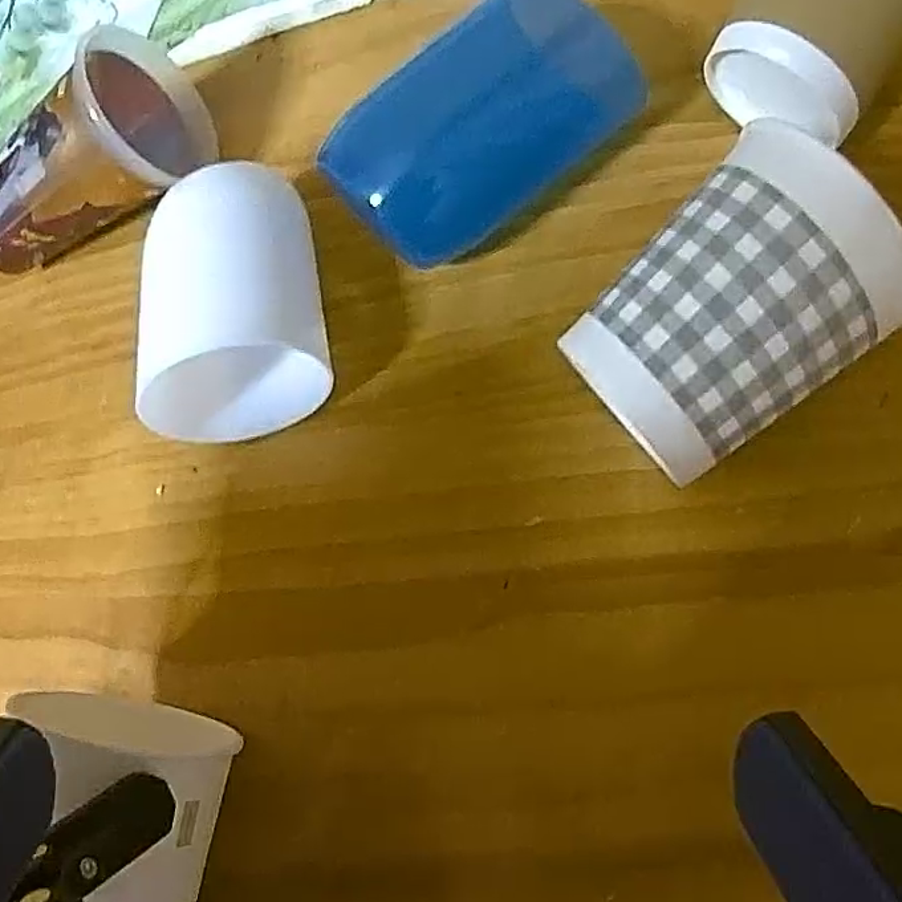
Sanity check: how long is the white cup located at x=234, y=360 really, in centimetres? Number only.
10.0
